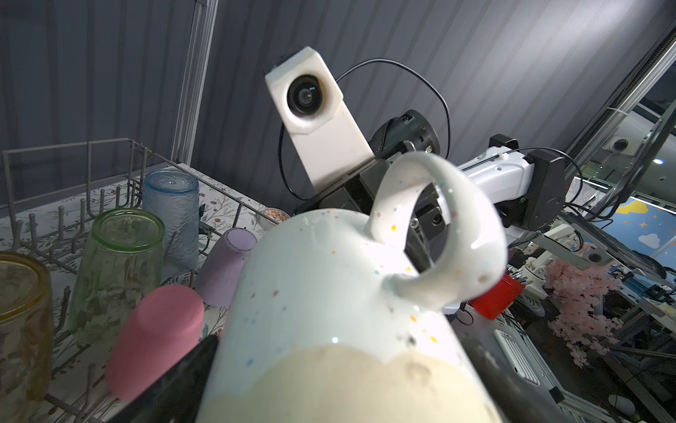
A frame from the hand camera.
| fingers to the lilac tumbler at column 224, row 263 forward along the approach axis | 219 mm |
| TCP to the pink cup at column 160, row 332 along tool axis | 93 mm |
| the lilac tumbler at column 224, row 263 L-R distance from jaws | left 164 mm |
